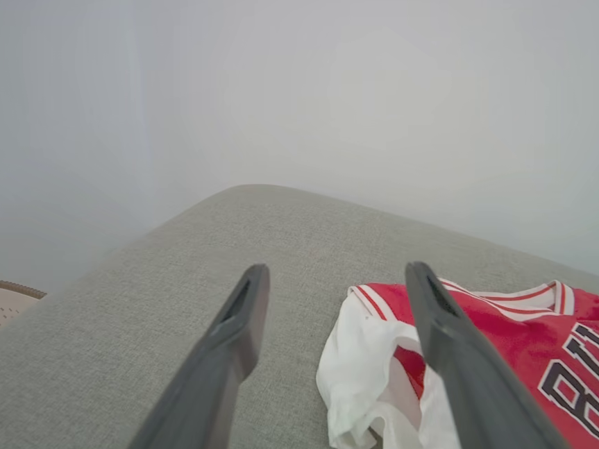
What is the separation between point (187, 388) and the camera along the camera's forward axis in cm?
6.5

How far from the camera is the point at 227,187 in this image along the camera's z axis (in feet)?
2.65

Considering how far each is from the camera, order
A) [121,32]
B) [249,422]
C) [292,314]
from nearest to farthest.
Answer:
[249,422] < [292,314] < [121,32]

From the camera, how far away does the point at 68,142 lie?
71.9 centimetres

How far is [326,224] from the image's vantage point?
438 mm

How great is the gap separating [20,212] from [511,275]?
0.81 meters

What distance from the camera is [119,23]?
734 mm

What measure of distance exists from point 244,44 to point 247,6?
6.0 centimetres

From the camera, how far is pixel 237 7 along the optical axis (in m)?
0.64

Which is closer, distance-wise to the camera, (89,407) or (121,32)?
(89,407)

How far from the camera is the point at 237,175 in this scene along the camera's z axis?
78.3cm

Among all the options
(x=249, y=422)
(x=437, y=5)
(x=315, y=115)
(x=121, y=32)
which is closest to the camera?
(x=249, y=422)

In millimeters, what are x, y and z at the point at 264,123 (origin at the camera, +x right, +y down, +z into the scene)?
(-67, -199, 704)

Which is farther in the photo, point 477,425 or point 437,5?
point 437,5

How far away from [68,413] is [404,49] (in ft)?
1.97

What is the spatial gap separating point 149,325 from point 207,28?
0.59 meters

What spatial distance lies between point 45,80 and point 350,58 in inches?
20.92

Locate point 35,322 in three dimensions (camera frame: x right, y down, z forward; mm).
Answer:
(-212, 79, 290)

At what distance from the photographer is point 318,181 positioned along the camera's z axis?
0.71 meters

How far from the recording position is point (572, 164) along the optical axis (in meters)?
0.51

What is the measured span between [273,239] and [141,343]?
172mm

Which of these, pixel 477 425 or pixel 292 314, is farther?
pixel 292 314

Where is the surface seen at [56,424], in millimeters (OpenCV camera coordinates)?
(-149, 123, 213)
